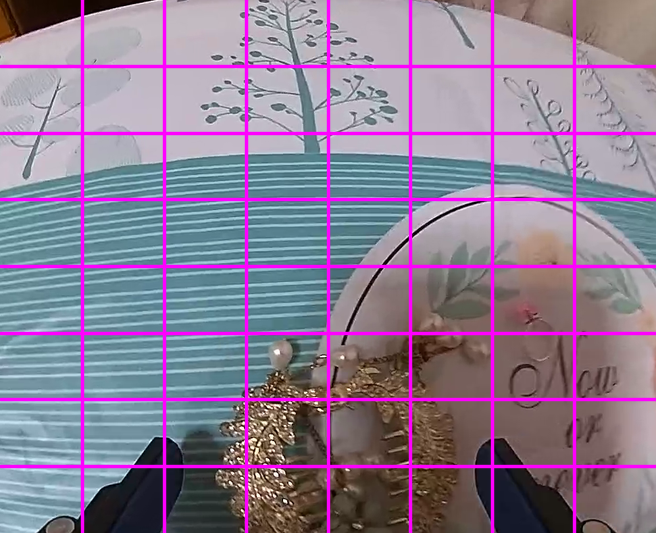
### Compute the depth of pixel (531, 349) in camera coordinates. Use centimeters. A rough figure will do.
14

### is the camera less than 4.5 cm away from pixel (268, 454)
no

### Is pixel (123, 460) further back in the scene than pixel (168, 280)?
no

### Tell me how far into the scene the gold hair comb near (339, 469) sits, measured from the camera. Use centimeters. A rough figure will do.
12

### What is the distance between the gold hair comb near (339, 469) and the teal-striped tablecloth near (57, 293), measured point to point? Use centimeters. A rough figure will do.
12

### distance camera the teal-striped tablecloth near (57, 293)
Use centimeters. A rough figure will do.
13

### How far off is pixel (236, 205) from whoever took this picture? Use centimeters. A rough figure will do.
15

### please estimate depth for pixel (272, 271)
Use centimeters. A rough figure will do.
14

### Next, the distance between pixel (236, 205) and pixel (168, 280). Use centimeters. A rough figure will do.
4

